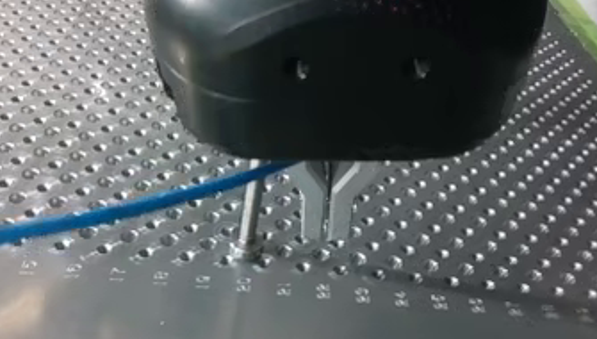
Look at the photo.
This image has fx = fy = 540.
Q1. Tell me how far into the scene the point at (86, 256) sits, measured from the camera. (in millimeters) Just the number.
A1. 258

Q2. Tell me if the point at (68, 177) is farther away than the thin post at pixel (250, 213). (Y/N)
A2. Y

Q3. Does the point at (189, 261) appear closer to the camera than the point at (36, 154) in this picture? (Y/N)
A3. Y

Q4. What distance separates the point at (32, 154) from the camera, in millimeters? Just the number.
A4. 308

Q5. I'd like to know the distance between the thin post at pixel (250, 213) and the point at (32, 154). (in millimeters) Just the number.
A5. 141

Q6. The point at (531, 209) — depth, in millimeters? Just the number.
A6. 348

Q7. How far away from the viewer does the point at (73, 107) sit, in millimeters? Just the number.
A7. 348

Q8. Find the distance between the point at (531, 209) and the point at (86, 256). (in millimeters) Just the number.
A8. 267

